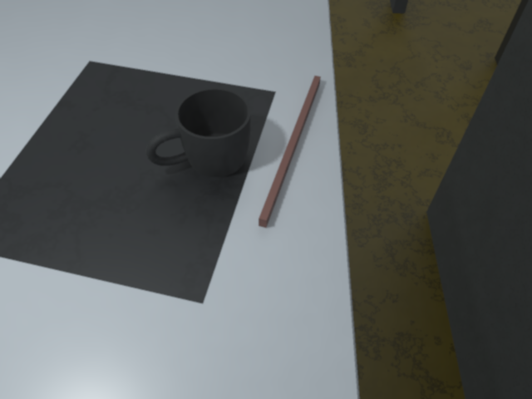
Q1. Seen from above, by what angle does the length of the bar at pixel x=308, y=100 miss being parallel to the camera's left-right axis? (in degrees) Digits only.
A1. 73

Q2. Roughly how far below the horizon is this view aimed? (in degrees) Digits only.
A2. 53

